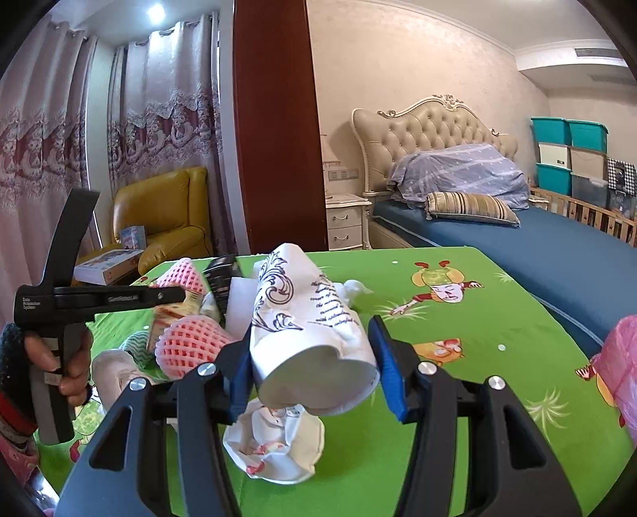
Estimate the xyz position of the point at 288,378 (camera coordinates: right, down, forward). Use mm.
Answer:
(-10, 42, 82)

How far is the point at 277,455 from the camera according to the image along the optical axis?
0.377ft

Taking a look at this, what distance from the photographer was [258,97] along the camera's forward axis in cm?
65.0

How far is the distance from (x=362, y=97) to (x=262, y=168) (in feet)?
5.266

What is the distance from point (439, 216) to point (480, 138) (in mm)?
1558

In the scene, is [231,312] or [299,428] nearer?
[299,428]

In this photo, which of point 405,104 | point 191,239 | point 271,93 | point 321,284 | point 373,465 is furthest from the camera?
point 405,104

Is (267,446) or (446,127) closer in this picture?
(267,446)

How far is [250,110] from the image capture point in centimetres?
66.4

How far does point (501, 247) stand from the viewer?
2.634 ft

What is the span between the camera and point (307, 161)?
757 mm

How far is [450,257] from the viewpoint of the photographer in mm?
455

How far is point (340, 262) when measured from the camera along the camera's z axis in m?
0.484

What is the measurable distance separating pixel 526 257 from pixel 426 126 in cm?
163.6

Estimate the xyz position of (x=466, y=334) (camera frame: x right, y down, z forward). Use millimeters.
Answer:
(179, 87, 248)

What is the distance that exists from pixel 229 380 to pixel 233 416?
0.012m

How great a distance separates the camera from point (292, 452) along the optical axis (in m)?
0.119
